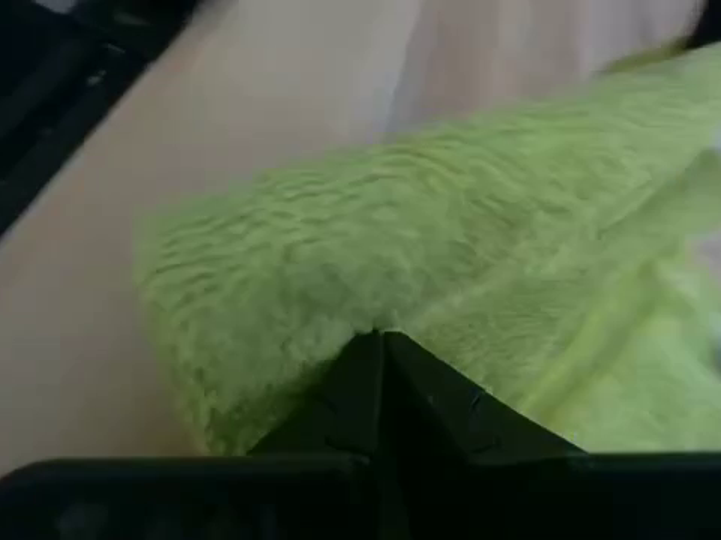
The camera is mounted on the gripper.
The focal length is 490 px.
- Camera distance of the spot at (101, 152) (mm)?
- 118 millimetres
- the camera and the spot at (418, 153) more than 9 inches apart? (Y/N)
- N
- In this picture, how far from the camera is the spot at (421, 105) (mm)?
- 170 millimetres
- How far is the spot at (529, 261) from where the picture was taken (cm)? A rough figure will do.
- 13 centimetres
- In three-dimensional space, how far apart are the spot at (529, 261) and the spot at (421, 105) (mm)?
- 73 millimetres
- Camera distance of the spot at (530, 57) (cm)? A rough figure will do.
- 21 centimetres
